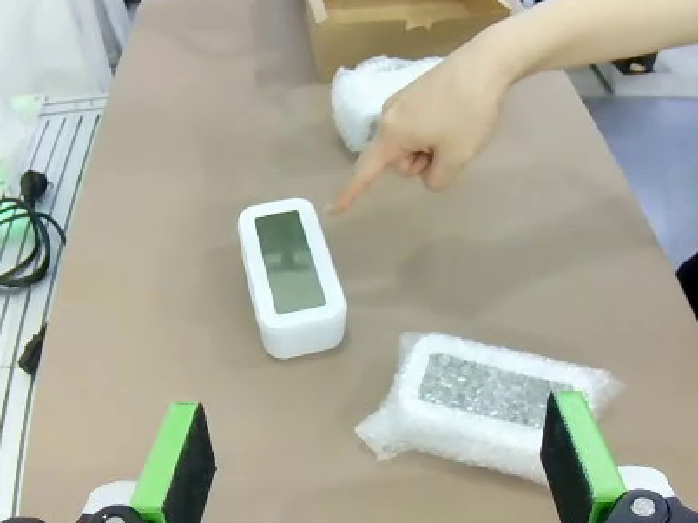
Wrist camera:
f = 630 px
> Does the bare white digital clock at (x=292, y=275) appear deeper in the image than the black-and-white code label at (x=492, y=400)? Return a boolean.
true
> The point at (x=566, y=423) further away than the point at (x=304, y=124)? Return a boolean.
false
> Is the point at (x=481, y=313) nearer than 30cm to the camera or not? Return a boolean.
false
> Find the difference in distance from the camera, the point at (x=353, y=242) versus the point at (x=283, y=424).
about 11.7cm
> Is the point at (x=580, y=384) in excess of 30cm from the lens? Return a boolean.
true
